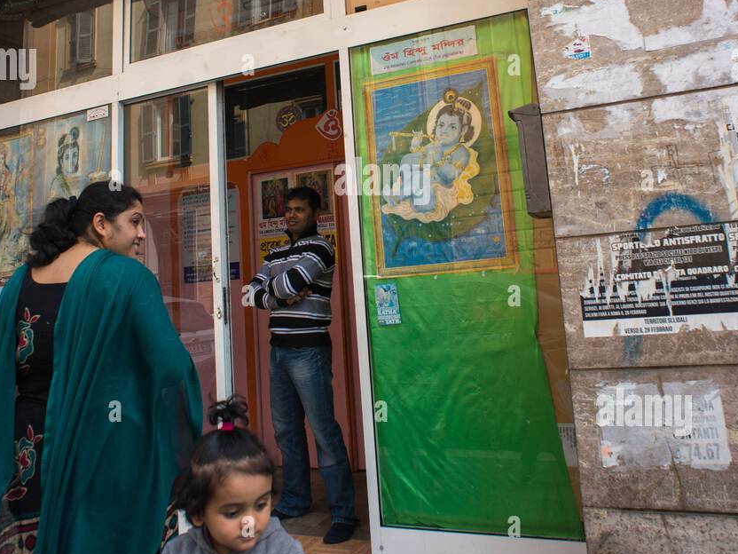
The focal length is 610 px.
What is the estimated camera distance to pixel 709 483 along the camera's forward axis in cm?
211

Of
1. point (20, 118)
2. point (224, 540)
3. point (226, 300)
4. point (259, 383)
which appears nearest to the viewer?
point (224, 540)

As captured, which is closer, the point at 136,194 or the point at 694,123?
the point at 694,123

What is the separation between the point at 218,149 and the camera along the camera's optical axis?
3.66m

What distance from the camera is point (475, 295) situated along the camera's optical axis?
2903 millimetres

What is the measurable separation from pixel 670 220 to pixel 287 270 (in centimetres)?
209

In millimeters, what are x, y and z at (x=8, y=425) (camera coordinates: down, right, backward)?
(578, -1424, -2508)

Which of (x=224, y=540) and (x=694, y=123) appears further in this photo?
(x=694, y=123)

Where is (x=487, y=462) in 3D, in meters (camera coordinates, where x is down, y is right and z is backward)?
(0.84, 0.55, -2.89)

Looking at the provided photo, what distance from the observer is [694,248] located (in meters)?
2.15

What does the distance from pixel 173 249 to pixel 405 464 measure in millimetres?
2187

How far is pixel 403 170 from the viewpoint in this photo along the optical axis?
3.09 meters

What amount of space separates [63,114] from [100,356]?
8.20ft

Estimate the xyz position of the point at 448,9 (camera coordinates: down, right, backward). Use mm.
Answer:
(-1349, 400, -2953)

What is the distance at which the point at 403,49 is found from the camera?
308cm

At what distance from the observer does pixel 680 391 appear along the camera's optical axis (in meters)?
2.16

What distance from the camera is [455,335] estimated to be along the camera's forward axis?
2.94 metres

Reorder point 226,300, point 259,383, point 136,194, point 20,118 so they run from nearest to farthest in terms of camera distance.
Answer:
point 136,194 < point 226,300 < point 20,118 < point 259,383

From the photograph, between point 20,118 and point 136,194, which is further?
point 20,118

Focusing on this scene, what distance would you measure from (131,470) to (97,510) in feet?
0.57

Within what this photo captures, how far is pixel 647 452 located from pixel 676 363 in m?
0.33

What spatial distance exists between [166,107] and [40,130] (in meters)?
1.08

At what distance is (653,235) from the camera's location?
2199 millimetres
